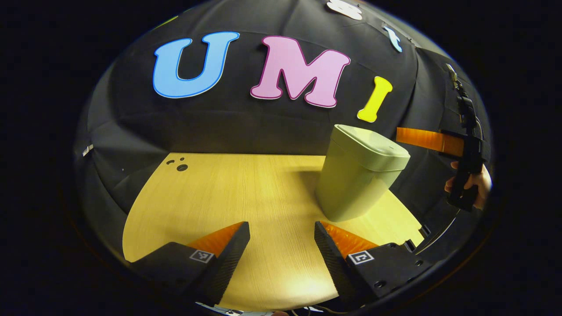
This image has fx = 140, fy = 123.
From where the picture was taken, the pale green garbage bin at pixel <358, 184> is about 0.287 m away.
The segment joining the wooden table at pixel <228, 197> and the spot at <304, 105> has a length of 0.464 m.
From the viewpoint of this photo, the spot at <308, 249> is 0.291 m away.
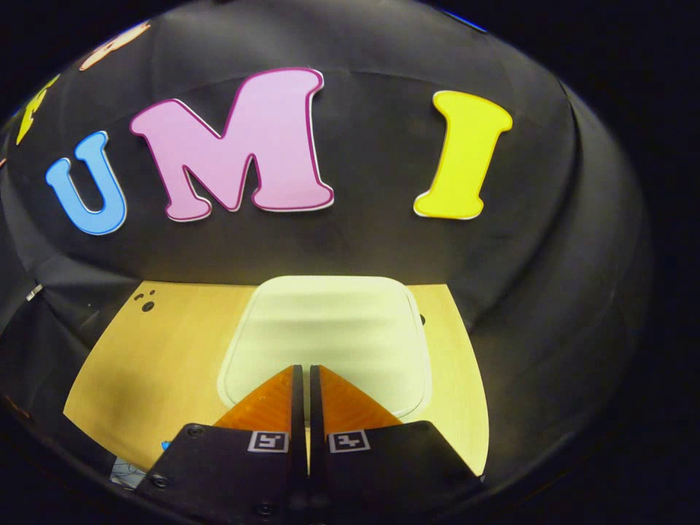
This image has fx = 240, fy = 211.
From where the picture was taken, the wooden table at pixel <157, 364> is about 0.389 m away.
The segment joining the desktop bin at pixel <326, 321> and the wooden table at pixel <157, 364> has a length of 0.529 m.
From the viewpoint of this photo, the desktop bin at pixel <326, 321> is 0.233 m away.
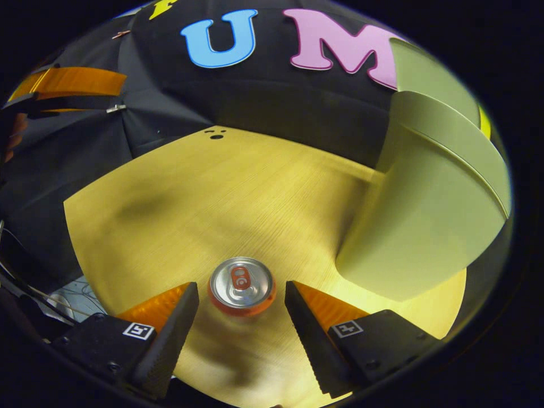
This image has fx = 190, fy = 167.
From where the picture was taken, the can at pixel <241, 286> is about 0.126 m away.
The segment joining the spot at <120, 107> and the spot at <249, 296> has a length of 1.030 m.
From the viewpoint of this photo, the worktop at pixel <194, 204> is 0.342 m away.
